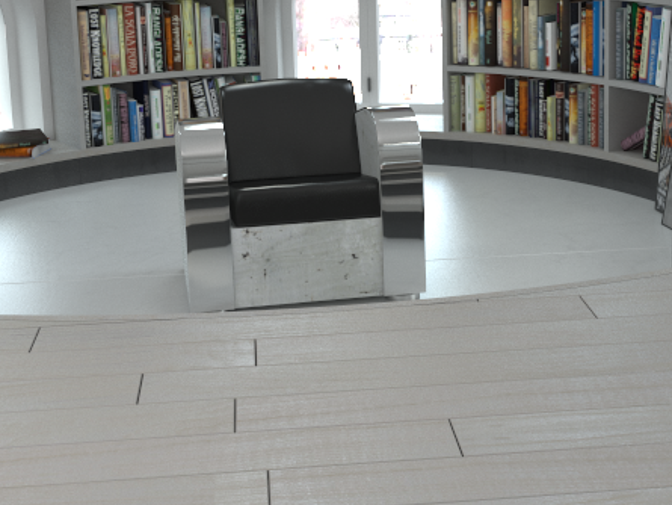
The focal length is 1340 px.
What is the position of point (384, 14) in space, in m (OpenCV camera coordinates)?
(1.13, -5.55, 30.92)

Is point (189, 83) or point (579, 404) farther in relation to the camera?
point (189, 83)

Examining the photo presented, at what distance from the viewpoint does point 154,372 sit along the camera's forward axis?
2.26 meters

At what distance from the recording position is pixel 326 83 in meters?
5.04

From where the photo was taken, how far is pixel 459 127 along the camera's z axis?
21.9 ft

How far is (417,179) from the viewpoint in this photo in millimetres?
4579

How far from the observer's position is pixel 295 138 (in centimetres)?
495

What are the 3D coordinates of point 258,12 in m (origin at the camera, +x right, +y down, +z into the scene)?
(-0.39, -1.20, 6.66)

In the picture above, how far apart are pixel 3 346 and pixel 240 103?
8.75 ft

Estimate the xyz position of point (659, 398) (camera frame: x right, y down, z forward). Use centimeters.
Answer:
(50, 22, 207)

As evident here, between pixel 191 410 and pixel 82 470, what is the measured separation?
0.78 feet

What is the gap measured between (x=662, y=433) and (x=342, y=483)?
1.56 feet

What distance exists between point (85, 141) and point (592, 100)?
2456 mm

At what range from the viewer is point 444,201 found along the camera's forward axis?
19.8 ft

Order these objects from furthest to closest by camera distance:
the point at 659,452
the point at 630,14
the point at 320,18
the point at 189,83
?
the point at 320,18 → the point at 189,83 → the point at 630,14 → the point at 659,452

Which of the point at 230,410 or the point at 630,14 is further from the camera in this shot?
the point at 630,14

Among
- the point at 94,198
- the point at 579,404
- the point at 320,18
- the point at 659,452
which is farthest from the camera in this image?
the point at 320,18

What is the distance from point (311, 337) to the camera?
2384 mm

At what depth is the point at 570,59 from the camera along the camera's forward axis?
6.21 meters

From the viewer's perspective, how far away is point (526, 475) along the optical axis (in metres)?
1.84

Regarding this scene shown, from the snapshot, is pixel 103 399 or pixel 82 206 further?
pixel 82 206

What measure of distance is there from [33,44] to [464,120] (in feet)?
7.20

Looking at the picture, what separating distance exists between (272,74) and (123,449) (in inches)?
208
